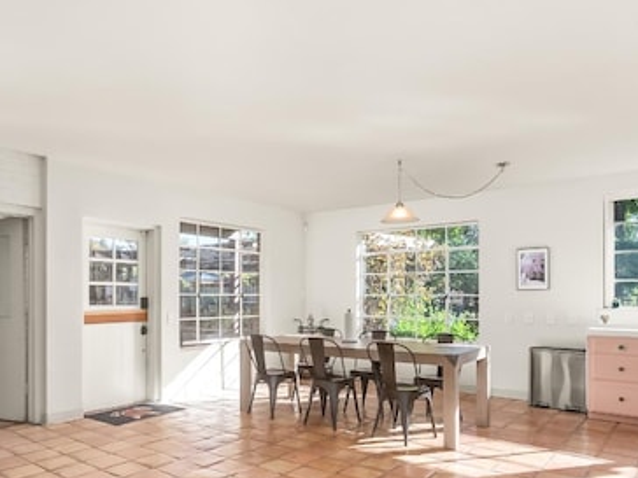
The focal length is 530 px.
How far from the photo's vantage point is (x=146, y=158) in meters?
4.88

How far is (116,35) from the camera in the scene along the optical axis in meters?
2.66

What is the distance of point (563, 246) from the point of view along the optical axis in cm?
645

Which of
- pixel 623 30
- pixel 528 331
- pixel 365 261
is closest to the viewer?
pixel 623 30

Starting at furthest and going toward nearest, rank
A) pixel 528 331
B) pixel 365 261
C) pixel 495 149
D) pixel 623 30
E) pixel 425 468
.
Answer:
pixel 365 261, pixel 528 331, pixel 495 149, pixel 425 468, pixel 623 30

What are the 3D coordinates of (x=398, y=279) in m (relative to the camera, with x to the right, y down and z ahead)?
(1.05, 0.59, 7.58)

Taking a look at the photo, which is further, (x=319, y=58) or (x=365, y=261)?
(x=365, y=261)

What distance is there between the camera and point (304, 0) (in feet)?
8.19

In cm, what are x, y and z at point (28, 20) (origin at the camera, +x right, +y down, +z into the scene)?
(-138, -103, 245)

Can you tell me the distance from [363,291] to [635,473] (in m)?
4.34

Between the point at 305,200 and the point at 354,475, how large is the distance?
4.37 meters

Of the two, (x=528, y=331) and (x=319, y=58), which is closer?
(x=319, y=58)

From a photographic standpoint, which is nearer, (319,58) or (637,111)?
(319,58)

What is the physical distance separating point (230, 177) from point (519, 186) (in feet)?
11.1

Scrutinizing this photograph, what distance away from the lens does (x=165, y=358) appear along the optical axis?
5.74 m

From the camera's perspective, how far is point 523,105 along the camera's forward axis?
3.98 metres

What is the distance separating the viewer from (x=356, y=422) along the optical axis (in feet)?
16.6

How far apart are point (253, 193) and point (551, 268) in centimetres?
357

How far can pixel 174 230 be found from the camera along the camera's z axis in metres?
6.03

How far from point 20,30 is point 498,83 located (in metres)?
2.72

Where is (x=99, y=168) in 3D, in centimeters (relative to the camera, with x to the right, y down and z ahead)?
(-223, -70, 517)

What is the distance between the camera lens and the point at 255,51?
2.93m

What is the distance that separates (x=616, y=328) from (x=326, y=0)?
194 inches
